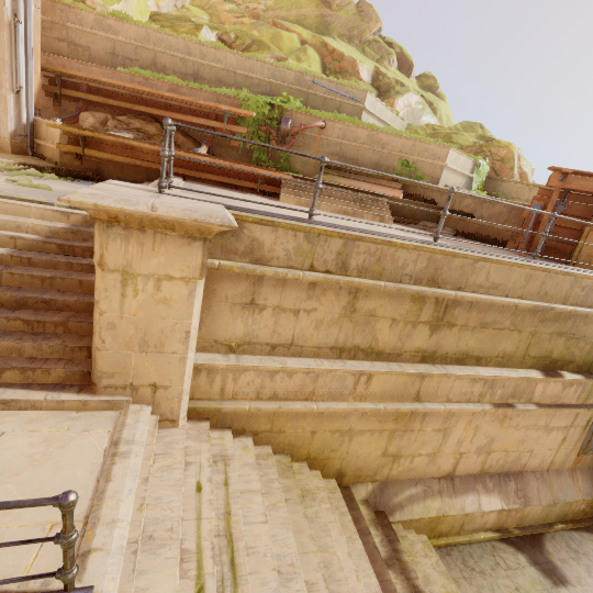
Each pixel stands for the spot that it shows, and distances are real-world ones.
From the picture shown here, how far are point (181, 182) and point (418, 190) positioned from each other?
6783mm

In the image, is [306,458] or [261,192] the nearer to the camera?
[306,458]

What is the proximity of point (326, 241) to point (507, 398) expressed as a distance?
5.09 meters

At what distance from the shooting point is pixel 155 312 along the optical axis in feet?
13.5

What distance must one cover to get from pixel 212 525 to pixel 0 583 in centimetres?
192

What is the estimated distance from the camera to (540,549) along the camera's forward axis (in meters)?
7.83

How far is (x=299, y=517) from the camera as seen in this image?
16.5ft

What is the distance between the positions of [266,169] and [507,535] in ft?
34.0

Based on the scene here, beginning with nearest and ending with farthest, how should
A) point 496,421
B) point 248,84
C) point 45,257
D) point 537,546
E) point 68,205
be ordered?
point 45,257 < point 68,205 < point 496,421 < point 537,546 < point 248,84

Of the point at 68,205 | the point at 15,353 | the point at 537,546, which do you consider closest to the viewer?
the point at 15,353

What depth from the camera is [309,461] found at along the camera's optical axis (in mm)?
6276

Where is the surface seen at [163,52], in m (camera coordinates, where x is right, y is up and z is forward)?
(-4.38, 8.04, 11.31)

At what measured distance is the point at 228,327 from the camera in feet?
16.9

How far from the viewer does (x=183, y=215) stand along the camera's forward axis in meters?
3.60

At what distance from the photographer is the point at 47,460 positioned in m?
3.56

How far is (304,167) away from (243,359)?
8.41m

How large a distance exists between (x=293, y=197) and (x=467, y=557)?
341 inches

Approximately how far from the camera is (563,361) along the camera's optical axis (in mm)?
7353

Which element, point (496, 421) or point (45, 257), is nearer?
point (45, 257)

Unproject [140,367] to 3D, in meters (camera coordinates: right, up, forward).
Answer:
(-1.91, -0.86, 4.33)

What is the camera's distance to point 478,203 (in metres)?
9.73

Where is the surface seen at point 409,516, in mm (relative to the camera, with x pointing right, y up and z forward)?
(2190, -4267, 6963)

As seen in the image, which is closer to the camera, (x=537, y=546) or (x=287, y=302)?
(x=287, y=302)
